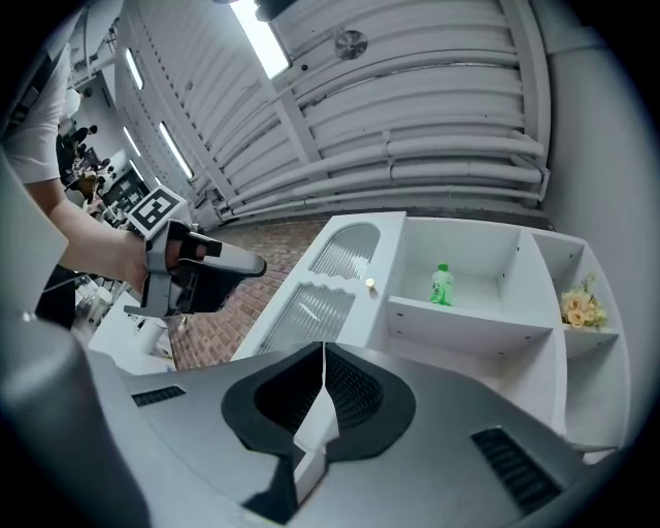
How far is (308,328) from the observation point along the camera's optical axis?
1.110 ft

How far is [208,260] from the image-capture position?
15.6cm

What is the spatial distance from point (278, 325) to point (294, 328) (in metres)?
0.049

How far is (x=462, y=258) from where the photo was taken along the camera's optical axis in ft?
1.501

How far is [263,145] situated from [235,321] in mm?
1937

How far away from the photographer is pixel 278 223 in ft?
5.761

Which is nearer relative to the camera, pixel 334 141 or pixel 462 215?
pixel 462 215

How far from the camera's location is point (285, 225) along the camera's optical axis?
1.632 meters

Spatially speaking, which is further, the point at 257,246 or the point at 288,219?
the point at 288,219

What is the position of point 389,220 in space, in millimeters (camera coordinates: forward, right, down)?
(481, 204, -149)

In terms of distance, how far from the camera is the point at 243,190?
2.362 metres

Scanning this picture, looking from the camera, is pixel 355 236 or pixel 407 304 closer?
pixel 407 304

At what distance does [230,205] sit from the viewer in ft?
7.061

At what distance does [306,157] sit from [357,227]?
1174 mm

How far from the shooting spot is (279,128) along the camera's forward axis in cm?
129.3

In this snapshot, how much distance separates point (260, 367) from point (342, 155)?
125.5 centimetres

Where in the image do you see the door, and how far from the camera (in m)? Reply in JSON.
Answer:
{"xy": [310, 300], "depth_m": 0.390}

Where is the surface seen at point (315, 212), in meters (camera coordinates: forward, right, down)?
(1.568, -0.128, -0.546)
